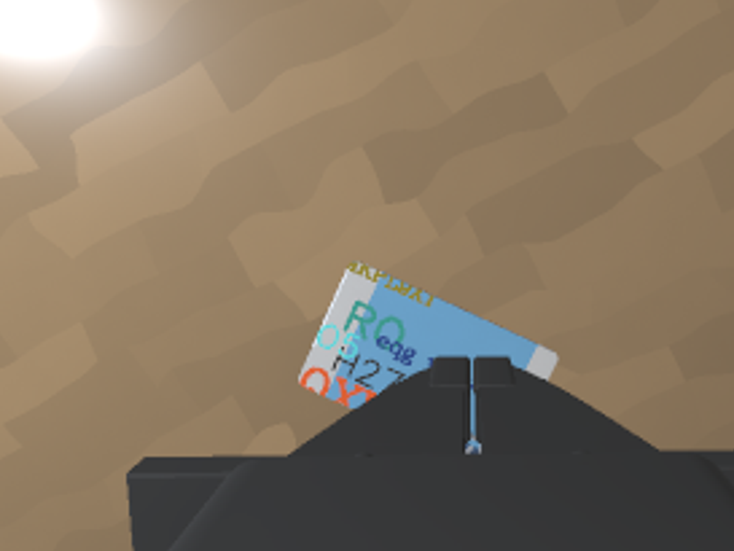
**Question:** Find the distance between the point at (431, 264) and the camera.
**Answer:** 20 cm

**Question:** Please report the distance between the lens and the card located at (401, 340).
**Answer:** 21 cm

**Question:** Is the point at (116, 92) less than 30 cm away from where the picture was taken? Answer yes or no.
**Answer:** yes

**Question:** Estimate the distance between the camera and the point at (154, 55).
**Answer:** 21 cm

